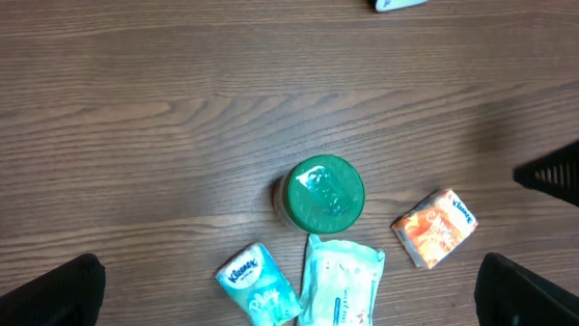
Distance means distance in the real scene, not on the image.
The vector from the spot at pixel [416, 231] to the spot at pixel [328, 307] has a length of 5 inches.
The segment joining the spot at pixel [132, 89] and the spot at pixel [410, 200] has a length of 13 inches.
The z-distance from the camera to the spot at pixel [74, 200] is 13 inches.
